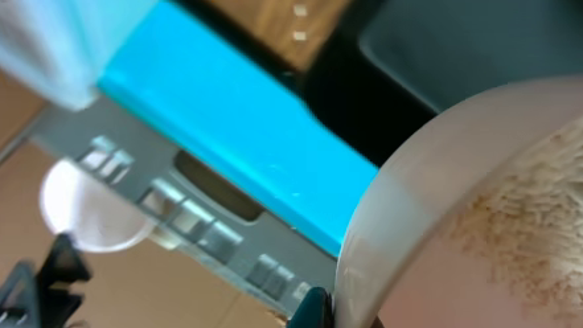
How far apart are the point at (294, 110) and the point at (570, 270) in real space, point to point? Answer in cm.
roughly 22 centimetres
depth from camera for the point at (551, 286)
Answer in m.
roughly 0.12 metres
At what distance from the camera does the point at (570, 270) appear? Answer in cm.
roughly 12 centimetres
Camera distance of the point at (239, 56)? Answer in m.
roughly 0.29 metres
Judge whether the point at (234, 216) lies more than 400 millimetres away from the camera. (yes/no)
yes
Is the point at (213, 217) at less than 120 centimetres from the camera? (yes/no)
yes
